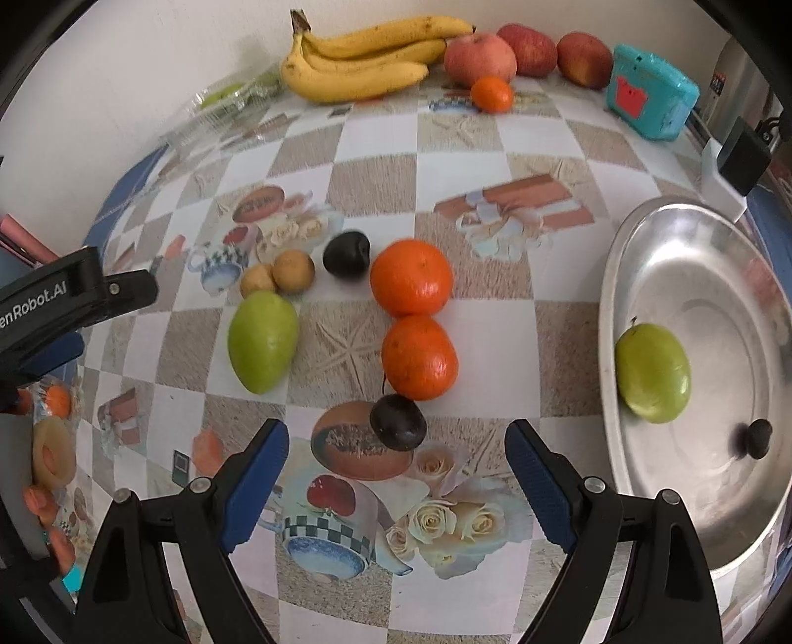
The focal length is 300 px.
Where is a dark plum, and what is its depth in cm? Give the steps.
Position in the image: (399, 420)
Opposite edges: (379, 399), (417, 447)
Apparent size = √((417 − 379)² + (447 − 399)²) = 61 px
Actual size ≈ 2.7 cm
Depth = focal length × actual size / apparent size = 300 × 2.7 / 61 = 13.3 cm
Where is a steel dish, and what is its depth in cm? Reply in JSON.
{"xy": [643, 258], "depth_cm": 12.9}
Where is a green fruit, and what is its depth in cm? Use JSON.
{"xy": [264, 340], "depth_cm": 13.8}
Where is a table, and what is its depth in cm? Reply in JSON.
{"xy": [495, 356], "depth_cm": 14.3}
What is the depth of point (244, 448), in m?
0.153
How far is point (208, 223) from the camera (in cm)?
22.4
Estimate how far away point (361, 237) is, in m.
0.158
